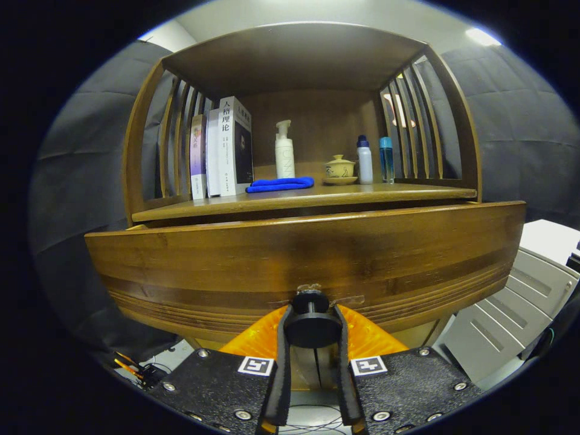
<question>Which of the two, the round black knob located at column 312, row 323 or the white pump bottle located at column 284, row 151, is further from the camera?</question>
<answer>The white pump bottle.</answer>
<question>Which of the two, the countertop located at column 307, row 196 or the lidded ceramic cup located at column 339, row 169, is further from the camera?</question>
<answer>The lidded ceramic cup.</answer>
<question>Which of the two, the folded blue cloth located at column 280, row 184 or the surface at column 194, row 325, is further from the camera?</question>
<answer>The folded blue cloth located at column 280, row 184.</answer>
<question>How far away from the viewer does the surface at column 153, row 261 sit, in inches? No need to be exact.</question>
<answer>6in.</answer>
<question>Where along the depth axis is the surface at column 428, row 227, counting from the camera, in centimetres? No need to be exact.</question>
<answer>13cm.</answer>
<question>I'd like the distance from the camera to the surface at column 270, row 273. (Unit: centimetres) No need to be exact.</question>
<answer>15cm.</answer>
